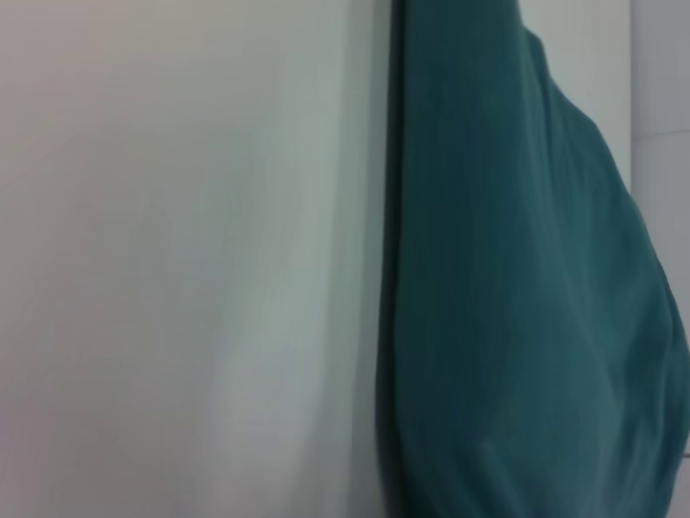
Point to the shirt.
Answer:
(518, 295)

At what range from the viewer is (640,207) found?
83.1 cm

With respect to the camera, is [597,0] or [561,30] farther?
[597,0]

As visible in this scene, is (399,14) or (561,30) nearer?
(399,14)

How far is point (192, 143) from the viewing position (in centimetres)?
13.5

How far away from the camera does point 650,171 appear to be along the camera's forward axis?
0.84m

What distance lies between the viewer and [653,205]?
0.82 meters

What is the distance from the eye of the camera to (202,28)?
140mm

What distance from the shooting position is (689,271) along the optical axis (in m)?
0.78

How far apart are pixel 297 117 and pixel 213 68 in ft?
0.10

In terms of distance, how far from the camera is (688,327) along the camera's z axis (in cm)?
75.6

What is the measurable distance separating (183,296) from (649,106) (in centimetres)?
86.2

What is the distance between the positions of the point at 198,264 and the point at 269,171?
0.03 meters

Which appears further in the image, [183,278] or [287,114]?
[287,114]

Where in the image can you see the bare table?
(180,260)

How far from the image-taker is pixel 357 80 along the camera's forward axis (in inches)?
7.81

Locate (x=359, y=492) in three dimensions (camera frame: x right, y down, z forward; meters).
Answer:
(0.004, 0.061, 0.185)

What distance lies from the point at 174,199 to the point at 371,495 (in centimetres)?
10.3

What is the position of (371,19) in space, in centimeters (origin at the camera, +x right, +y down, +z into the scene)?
(0.8, -7.0, 20.9)
